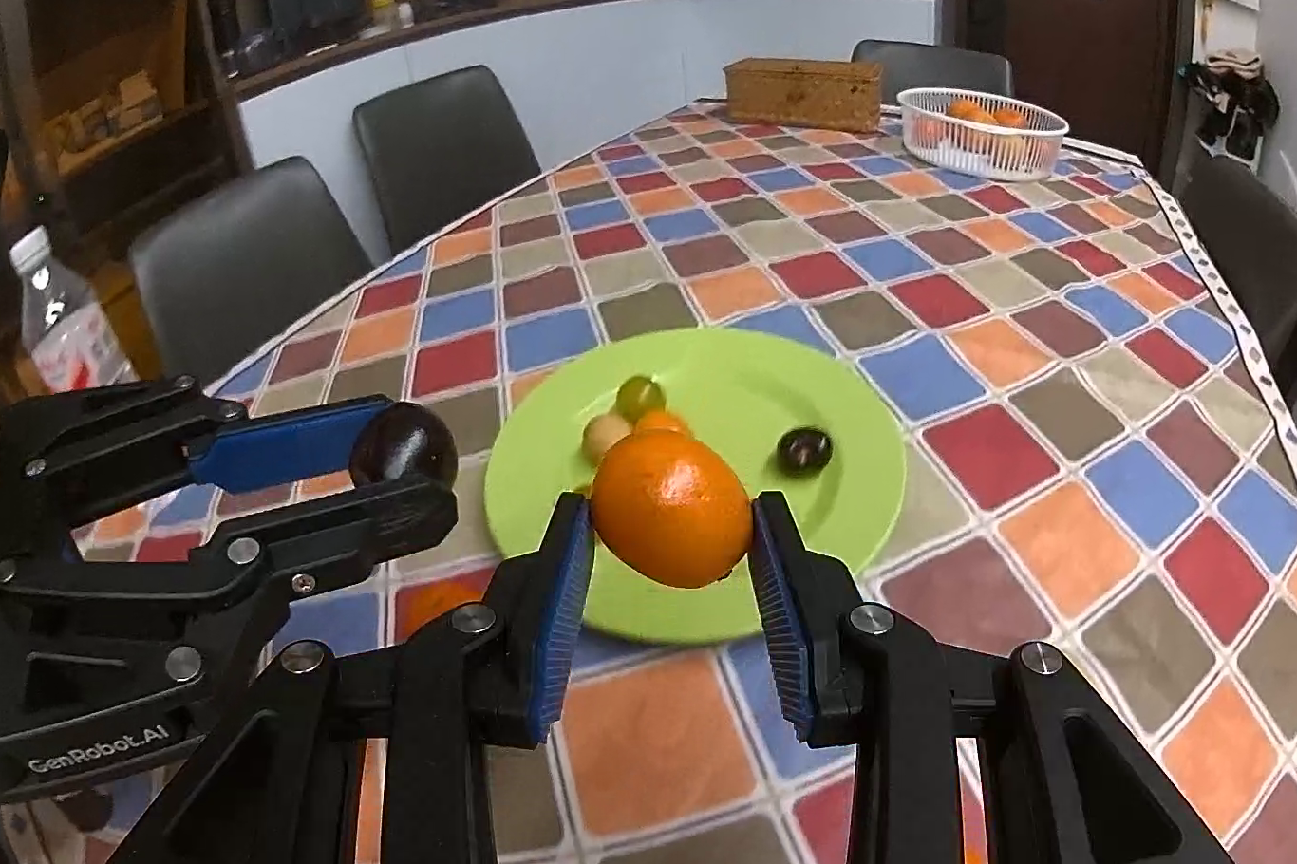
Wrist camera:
(1) Can I get the width of the orange near (669, 503)? Use centimeters. Leave out the unit.
Solution: 3.4
(2) Pick the farther one: the green fruit near (638, 397) or the wicker box.
Solution: wicker box
(3) What depth does the camera see the orange near (669, 503) at? Use centimeters. Leave out the unit.
Solution: 10.8
